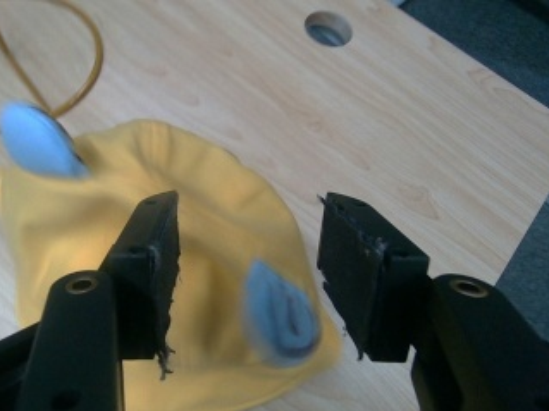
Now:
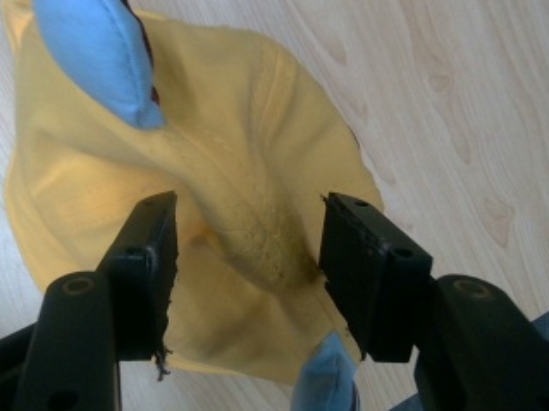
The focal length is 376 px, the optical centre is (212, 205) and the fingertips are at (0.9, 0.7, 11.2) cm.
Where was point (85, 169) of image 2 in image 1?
[64, 247]
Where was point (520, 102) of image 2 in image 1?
[382, 118]
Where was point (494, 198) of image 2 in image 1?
[405, 186]
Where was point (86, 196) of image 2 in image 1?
[72, 262]
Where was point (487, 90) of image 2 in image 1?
[353, 119]
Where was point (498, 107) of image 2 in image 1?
[368, 126]
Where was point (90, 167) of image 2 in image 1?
[67, 243]
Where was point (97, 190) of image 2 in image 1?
[77, 253]
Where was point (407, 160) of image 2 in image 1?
[321, 183]
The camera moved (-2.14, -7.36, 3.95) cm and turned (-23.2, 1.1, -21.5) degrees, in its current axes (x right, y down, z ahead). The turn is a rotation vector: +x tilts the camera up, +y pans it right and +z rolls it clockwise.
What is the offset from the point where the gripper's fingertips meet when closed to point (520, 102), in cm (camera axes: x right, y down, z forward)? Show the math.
Same point in image 1: (382, 118)
Lens distortion: small
With the camera's turn undone = (382, 118) rotated by (23.2, -1.1, 21.5) degrees = (453, 22)
Shift in y = 22 - 102 = -80 px
Pixels from centre = 22 - 205 = -183 px
Depth = (focal length * move down - pixels from centre * move ahead) / shift = (376 * (-7.36) - (-183) * 3.95) / (-80) = (-2767.36 - (-722.85)) / (-80) = -2044.51 / (-80) = 25.6 cm
Right of the camera ≈ 21.2 cm
Down from the camera ≈ -7.2 cm
From the fingertips = (right, down, depth) - fingertips = (21.2, -7.2, 25.6) - (0.9, 0.7, 11.2) = (20.3, -7.9, 14.4) cm
Between the fingers? no
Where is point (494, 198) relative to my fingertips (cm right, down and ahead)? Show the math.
Same point in image 1: (405, 186)
Lens distortion: small
With the camera's turn undone = (405, 186) rotated by (23.2, -1.1, 21.5) degrees = (431, 106)
Shift in y = 106 - 198 = -92 px
Pixels from centre = 106 - 205 = -99 px
Depth = (focal length * move down - pixels from centre * move ahead) / shift = (376 * (-7.36) - (-99) * 3.95) / (-92) = (-2767.36 - (-391.05)) / (-92) = -2376.31 / (-92) = 25.8 cm
Right of the camera ≈ 19.6 cm
Down from the camera ≈ -0.5 cm
From the fingertips = (right, down, depth) - fingertips = (19.6, -0.5, 25.8) - (0.9, 0.7, 11.2) = (18.7, -1.2, 14.6) cm
Between the fingers? no
